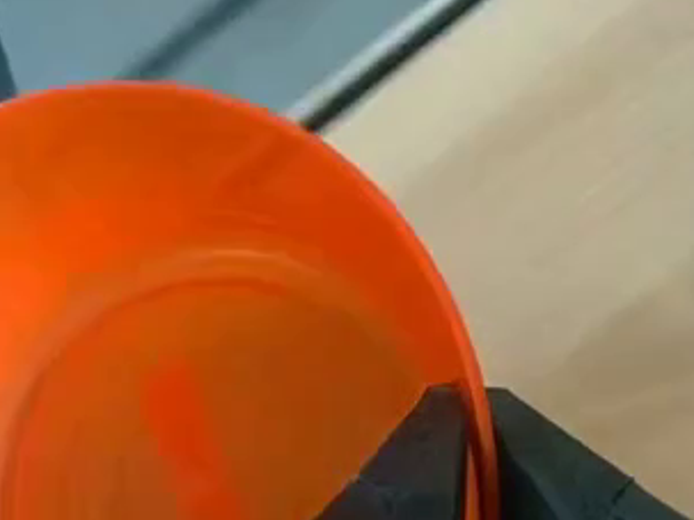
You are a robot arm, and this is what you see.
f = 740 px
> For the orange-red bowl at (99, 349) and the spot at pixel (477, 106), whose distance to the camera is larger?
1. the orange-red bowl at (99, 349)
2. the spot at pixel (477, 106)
2. the spot at pixel (477, 106)
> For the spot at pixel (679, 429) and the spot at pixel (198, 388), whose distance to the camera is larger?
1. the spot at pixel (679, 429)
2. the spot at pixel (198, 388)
1. the spot at pixel (679, 429)
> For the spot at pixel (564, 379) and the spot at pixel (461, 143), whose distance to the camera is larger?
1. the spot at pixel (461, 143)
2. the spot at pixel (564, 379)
1. the spot at pixel (461, 143)
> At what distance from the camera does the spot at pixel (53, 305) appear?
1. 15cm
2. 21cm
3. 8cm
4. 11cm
1. 15cm
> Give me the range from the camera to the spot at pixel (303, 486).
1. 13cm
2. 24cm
1. 13cm
